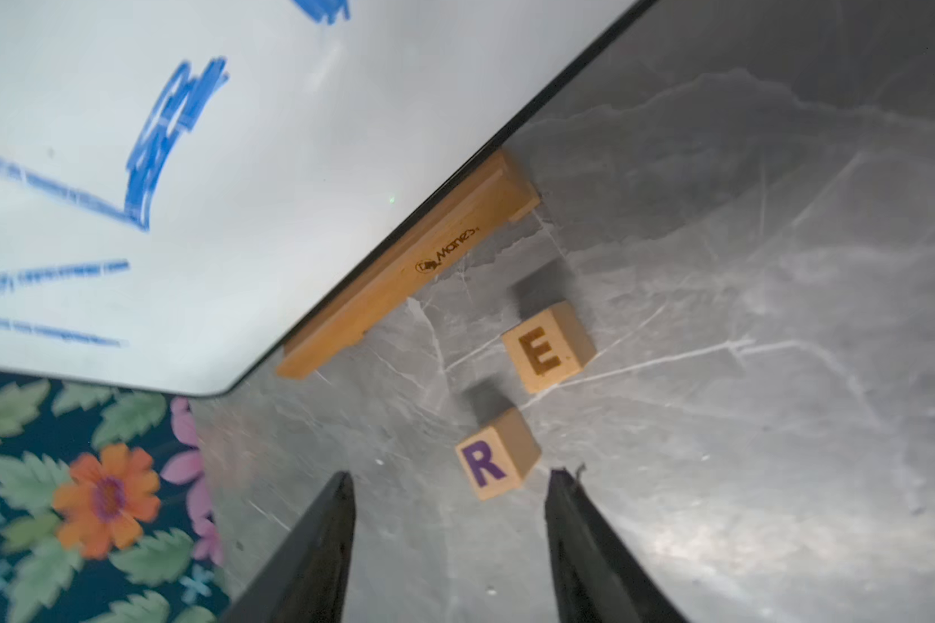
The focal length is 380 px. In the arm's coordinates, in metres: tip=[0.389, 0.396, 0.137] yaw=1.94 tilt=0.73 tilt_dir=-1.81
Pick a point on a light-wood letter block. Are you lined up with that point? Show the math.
Light-wood letter block: at (551, 347)
Spot straight below the gripper: (558, 389)
Error right in the image ≈ -0.003 m
Error up in the image ≈ 0.017 m
Image right, in the arm's axes = (cos(yaw), sin(yaw)) = (cos(1.94), sin(1.94)) = (-0.361, 0.933)
Image up, in the arm's axes = (-sin(yaw), cos(yaw)) = (-0.933, -0.361)
Move = error right * image right + error up * image up = -0.003 * (-0.361, 0.933) + 0.017 * (-0.933, -0.361) = (-0.015, -0.009) m
New position = tip + move = (0.389, 0.396) + (-0.015, -0.009) = (0.374, 0.387) m
Distance to move = sqrt((-0.015)^2 + (-0.009)^2) = 0.017 m
Lined up (within 0.02 m)? 0.017 < 0.02, so yes
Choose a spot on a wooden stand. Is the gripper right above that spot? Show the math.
Wooden stand: at (495, 196)
Spot straight below the gripper: (558, 389)
Error right in the image ≈ -0.020 m
Error up in the image ≈ 0.078 m
Image right, in the arm's axes = (cos(yaw), sin(yaw)) = (cos(1.94), sin(1.94)) = (-0.361, 0.933)
Image up, in the arm's axes = (-sin(yaw), cos(yaw)) = (-0.933, -0.361)
Move = error right * image right + error up * image up = -0.020 * (-0.361, 0.933) + 0.078 * (-0.933, -0.361) = (-0.066, -0.047) m
New position = tip + move = (0.389, 0.396) + (-0.066, -0.047) = (0.323, 0.349) m
Distance to move = sqrt((-0.066)^2 + (-0.047)^2) = 0.081 m
Lined up (within 0.02 m)? 0.081 >= 0.02, so no
